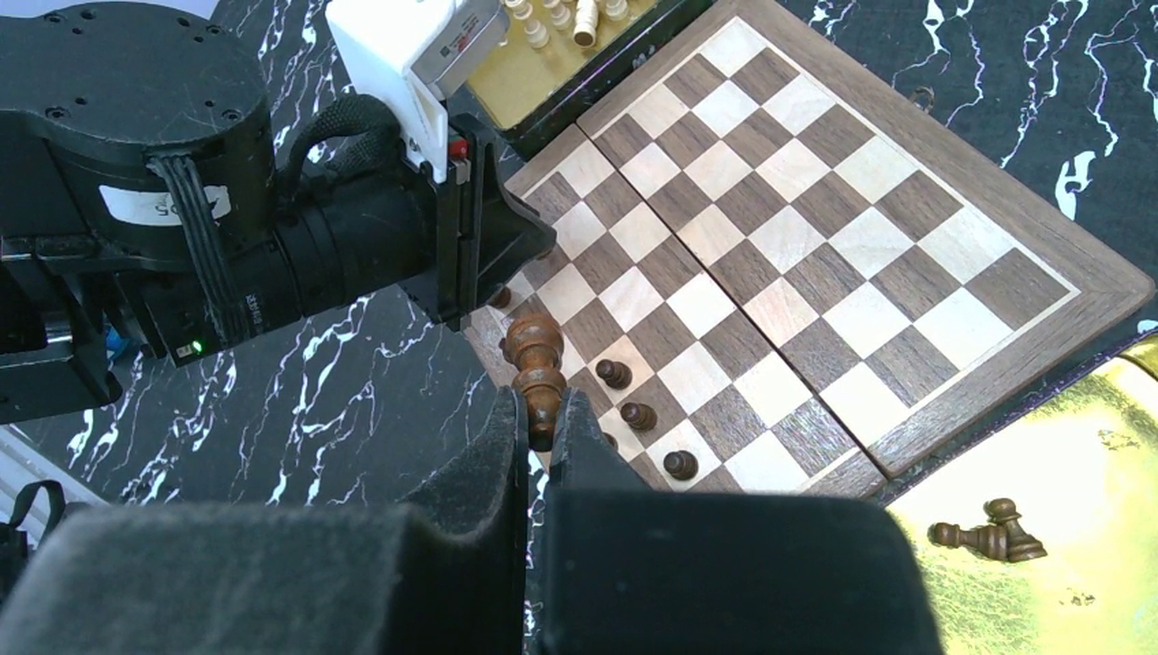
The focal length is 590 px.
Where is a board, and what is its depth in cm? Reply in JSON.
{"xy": [922, 285], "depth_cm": 29.4}
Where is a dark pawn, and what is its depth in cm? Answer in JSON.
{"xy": [613, 371], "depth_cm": 32.6}
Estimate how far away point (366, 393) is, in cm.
43.9
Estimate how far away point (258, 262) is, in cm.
21.2
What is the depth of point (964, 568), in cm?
27.4
